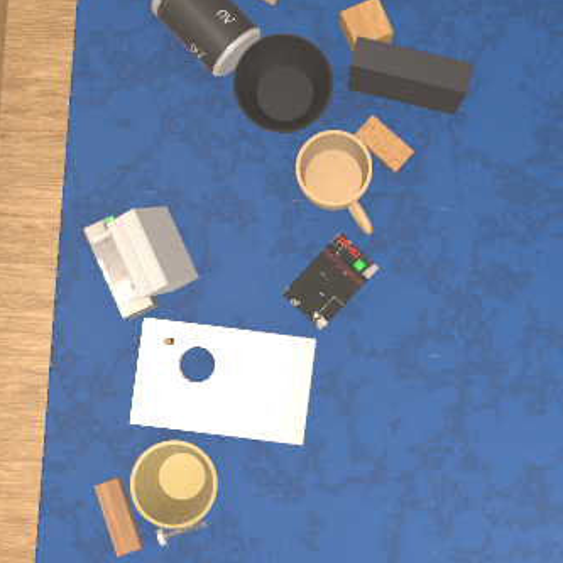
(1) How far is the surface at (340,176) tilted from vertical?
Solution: 90 degrees
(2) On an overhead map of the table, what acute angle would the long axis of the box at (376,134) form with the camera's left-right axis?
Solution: 42 degrees
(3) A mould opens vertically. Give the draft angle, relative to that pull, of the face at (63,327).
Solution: 89 degrees
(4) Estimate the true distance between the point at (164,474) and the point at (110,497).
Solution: 7 centimetres
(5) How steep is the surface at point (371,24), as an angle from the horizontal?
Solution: 0 degrees
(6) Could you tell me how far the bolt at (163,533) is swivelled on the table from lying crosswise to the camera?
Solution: 17 degrees
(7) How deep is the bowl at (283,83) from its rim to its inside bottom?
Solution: 5 centimetres
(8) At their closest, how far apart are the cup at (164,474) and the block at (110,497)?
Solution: 3 centimetres
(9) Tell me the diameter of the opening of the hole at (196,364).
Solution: 4 centimetres
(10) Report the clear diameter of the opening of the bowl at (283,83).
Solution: 11 centimetres
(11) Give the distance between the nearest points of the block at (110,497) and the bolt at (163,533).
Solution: 2 centimetres
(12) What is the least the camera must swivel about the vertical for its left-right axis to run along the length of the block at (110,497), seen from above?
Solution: 71 degrees
